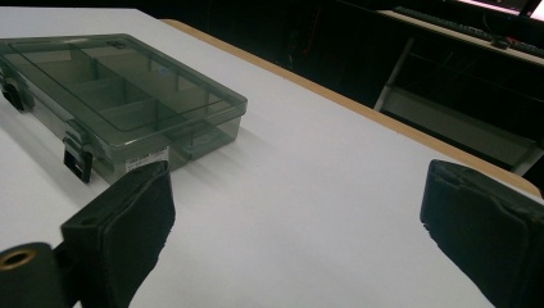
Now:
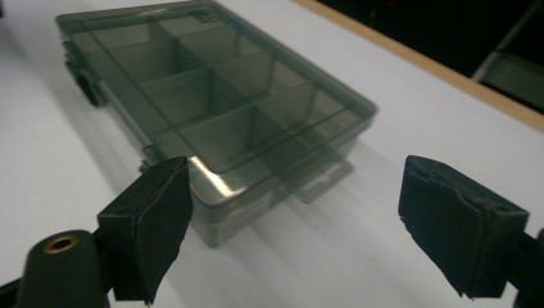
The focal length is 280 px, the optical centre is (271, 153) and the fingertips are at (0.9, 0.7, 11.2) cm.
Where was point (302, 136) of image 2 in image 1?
[187, 114]
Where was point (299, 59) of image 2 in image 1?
[194, 72]
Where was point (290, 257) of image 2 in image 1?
[185, 198]
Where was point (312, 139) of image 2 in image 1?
[194, 115]
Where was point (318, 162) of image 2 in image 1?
[201, 131]
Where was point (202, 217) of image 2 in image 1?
[110, 159]
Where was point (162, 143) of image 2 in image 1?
[82, 117]
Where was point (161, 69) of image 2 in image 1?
[82, 78]
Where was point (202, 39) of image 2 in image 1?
[117, 60]
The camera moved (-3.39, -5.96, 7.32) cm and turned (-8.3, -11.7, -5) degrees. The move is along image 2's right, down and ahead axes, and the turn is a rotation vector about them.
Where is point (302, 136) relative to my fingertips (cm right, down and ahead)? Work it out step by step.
Match in image 1: (187, 114)
Lens distortion: small
Corrected for the turn = (187, 114) rotated by (8.3, 11.7, 5) degrees = (250, 69)
Disparity in y = 69 - 136 = -67 px
Pixels from centre = 69 - 153 = -84 px
Depth = (focal length * move down - pixels from centre * move ahead) / disparity = (280 * (-5.96) - (-84) * 7.32) / (-67) = (-1668.8 - (-614.88)) / (-67) = -1053.92 / (-67) = 15.7 cm
Right of the camera = (x - centre x) * depth / focal length = (302 - 271) * 15.7 / 280 = 1.7 cm
Down from the camera = (y - centre y) * depth / focal length = (136 - 153) * 15.7 / 280 = -1.0 cm
Offset = (right, down, depth) - fingertips = (1.7, -1.0, 15.7) - (0.9, 0.7, 11.2) = (0.8, -1.7, 4.5) cm
Between the fingers? no
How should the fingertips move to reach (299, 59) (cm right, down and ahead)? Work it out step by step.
Match in image 1: (194, 72)
Lens distortion: small
Corrected for the turn = (194, 72) rotated by (8.3, 11.7, 5) degrees = (260, 25)
Disparity in x = 260 - 299 = -39 px
Pixels from centre = 260 - 271 = -11 px
Depth = (focal length * move right - pixels from centre * move ahead) / disparity = (280 * (-3.39) - (-11) * 7.32) / (-39) = (-949.2 - (-80.52)) / (-39) = -868.68 / (-39) = 22.3 cm
Right of the camera = (x - centre x) * depth / focal length = (299 - 271) * 22.3 / 280 = 2.2 cm
Down from the camera = (y - centre y) * depth / focal length = (59 - 153) * 22.3 / 280 = -7.5 cm
Offset = (right, down, depth) - fingertips = (2.2, -7.5, 22.3) - (0.9, 0.7, 11.2) = (1.3, -8.2, 11.1) cm
Between the fingers? no
